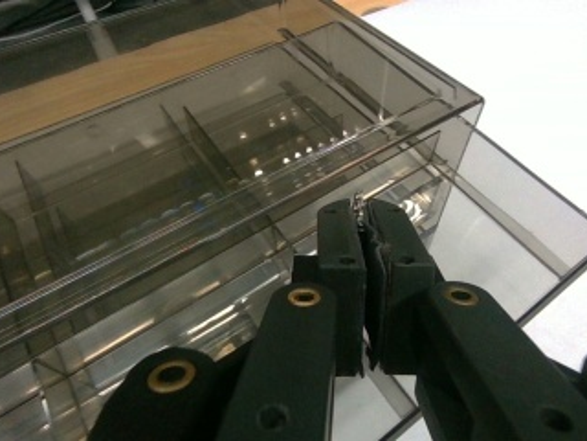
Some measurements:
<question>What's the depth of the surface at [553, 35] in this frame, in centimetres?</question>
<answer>Somewhere near 33.5cm.</answer>
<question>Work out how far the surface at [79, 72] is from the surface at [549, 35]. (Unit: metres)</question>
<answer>It's about 0.369m.</answer>
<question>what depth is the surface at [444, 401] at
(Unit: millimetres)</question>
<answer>Close to 68mm.</answer>
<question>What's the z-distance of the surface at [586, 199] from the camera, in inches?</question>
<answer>Depth: 9.1in.</answer>
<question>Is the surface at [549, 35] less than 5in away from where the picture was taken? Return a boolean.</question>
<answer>False</answer>
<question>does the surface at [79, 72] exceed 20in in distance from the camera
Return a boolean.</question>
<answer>False</answer>
